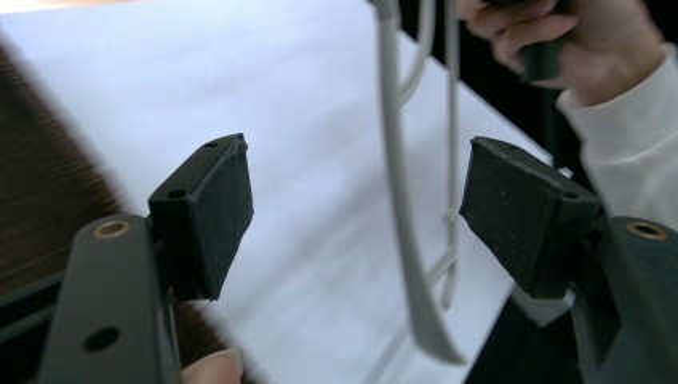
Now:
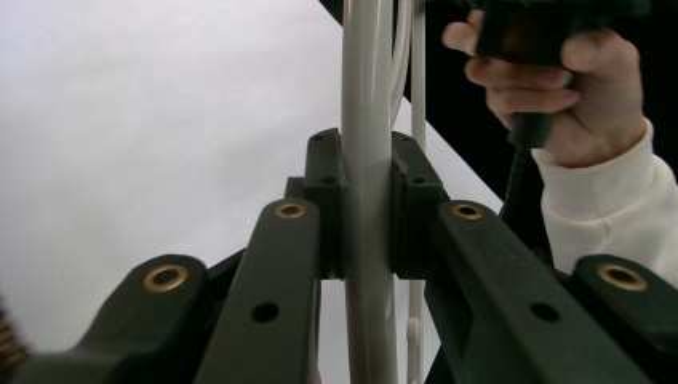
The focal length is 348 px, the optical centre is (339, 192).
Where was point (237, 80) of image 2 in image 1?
[290, 74]
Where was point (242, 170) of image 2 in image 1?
[299, 149]
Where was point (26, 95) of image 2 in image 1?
[129, 99]
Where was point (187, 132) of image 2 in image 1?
[251, 119]
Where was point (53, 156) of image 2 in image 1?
[150, 143]
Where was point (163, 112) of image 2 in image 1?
[230, 105]
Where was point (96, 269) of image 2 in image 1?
hidden
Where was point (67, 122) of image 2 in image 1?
[158, 117]
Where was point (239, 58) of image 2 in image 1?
[291, 55]
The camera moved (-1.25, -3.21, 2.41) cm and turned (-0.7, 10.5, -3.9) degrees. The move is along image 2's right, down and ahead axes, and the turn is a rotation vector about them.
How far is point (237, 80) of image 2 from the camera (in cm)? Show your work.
In image 1: (290, 74)
Lens distortion: small
Without the rotation = (290, 74) rotated by (0.7, -10.5, 3.9) degrees = (231, 59)
Disparity in y = 59 - 80 = -21 px
Pixels from centre = 59 - 192 = -133 px
Depth = (focal length * move down - pixels from centre * move ahead) / disparity = (348 * (-3.21) - (-133) * 2.41) / (-21) = (-1117.08 - (-320.53)) / (-21) = -796.55 / (-21) = 37.9 cm
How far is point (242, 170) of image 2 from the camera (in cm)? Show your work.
In image 1: (299, 149)
Lens distortion: small
Without the rotation = (299, 149) rotated by (0.7, -10.5, 3.9) degrees = (236, 138)
Disparity in y = 138 - 170 = -32 px
Pixels from centre = 138 - 192 = -54 px
Depth = (focal length * move down - pixels from centre * move ahead) / disparity = (348 * (-3.21) - (-54) * 2.41) / (-32) = (-1117.08 - (-130.14)) / (-32) = -986.94 / (-32) = 30.8 cm
